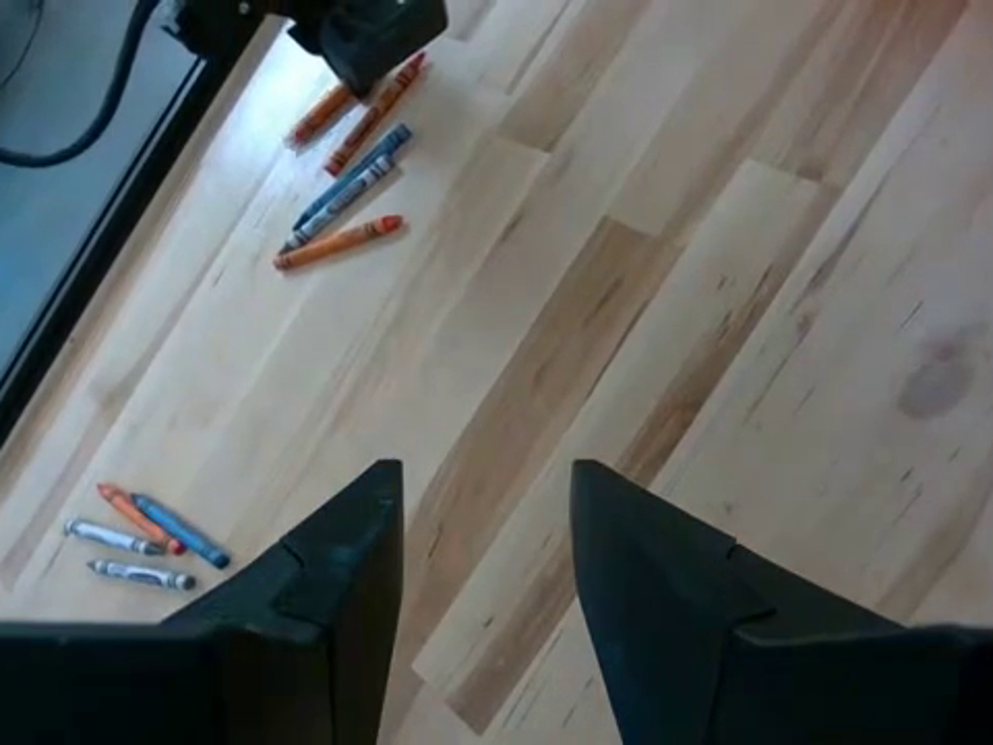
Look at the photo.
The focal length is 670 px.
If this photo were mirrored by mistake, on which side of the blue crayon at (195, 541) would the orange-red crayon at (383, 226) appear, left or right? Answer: Left
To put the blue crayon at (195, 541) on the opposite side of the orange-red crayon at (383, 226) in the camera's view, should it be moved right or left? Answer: Right
